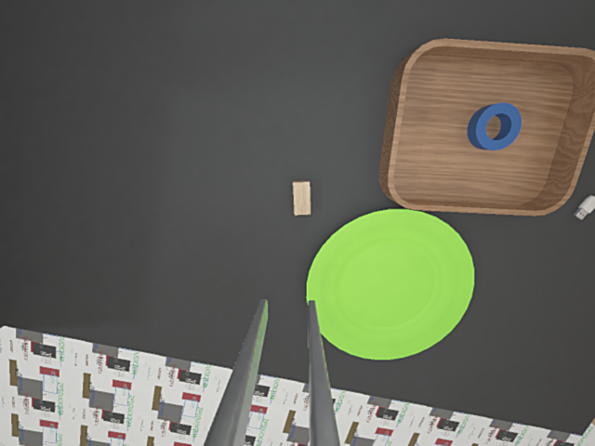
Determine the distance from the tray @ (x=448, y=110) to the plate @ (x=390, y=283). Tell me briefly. Somewhere around 10.0 inches.
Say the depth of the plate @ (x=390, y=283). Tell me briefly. Roughly 17.0 inches from the viewpoint.
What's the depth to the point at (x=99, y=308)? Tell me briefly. About 17.3 inches.
